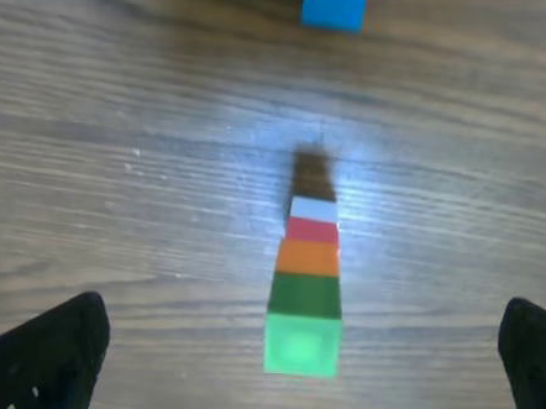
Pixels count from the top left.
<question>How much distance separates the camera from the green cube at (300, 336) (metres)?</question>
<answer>about 0.137 metres</answer>
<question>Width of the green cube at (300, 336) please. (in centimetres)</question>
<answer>about 2.6 centimetres</answer>
